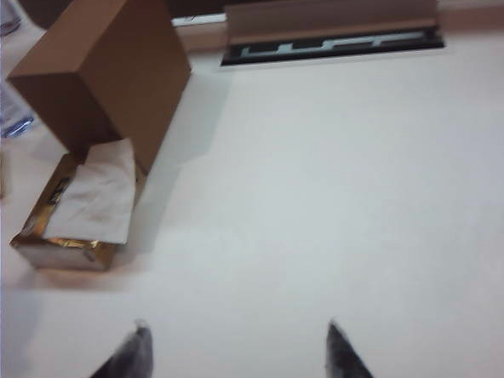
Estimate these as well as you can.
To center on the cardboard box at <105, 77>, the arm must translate left.
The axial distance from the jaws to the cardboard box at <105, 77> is 14.8 in.
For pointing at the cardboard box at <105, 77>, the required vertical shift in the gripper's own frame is down.
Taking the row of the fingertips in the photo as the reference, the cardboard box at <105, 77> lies above it.
